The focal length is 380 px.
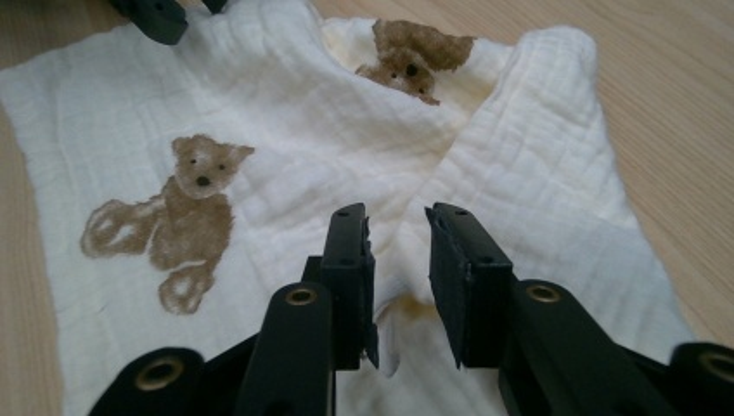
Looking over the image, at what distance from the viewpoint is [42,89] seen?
0.196 m

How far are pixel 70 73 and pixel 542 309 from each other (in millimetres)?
250

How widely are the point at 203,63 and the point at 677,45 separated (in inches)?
9.56

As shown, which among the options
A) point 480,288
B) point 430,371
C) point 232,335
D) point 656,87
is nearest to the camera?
point 480,288

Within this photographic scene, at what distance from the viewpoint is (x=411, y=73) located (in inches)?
6.71

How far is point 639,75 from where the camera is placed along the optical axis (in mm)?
184

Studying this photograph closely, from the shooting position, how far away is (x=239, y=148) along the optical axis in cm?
17.3

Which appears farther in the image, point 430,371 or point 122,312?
point 122,312

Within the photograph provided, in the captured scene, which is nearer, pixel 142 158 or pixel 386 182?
pixel 386 182

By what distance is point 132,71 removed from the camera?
20.0cm

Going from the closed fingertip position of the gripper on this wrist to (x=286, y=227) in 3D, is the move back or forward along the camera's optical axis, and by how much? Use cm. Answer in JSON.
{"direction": "forward", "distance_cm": 4.2}

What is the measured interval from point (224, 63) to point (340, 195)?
9.1cm

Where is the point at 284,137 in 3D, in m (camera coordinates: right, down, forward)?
(-0.038, -0.032, 0.174)

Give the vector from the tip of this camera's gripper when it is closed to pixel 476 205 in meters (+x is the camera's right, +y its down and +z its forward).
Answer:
(0.029, -0.007, 0.017)

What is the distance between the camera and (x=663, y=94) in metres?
0.177

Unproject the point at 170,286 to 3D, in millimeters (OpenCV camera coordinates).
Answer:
(-76, 31, 145)

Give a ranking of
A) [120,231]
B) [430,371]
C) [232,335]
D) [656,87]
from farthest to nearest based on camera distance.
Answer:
1. [656,87]
2. [120,231]
3. [232,335]
4. [430,371]

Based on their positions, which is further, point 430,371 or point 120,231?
point 120,231

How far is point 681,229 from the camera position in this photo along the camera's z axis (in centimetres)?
14.6

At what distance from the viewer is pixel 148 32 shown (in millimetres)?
169

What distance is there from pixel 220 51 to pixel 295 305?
16.2 centimetres

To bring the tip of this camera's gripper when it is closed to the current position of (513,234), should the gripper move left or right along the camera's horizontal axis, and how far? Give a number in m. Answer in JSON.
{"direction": "right", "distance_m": 0.038}

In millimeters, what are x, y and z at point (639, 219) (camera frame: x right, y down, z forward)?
(109, 5, 149)

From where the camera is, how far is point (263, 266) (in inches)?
5.78

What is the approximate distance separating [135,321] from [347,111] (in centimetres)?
11.7

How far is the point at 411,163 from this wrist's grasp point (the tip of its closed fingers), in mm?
54

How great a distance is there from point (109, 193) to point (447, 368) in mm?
158
